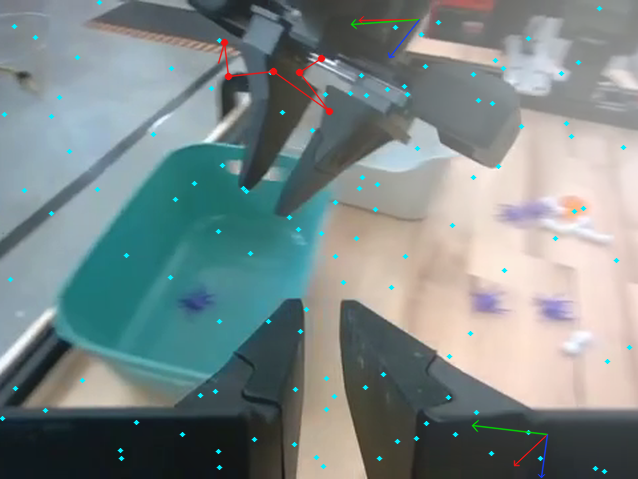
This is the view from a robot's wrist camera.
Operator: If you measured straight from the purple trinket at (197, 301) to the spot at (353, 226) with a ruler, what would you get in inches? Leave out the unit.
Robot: 6.5
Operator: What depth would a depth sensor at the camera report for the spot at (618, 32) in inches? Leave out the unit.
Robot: 19.4
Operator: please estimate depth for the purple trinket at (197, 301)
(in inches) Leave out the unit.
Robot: 13.5
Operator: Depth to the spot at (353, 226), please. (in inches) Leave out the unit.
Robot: 16.6
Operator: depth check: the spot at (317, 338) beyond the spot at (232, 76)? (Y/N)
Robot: N
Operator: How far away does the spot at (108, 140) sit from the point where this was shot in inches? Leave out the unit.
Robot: 76.1
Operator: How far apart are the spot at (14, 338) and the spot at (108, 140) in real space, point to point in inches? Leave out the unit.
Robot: 40.8
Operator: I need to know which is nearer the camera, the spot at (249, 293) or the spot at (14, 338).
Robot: spot at (249, 293)
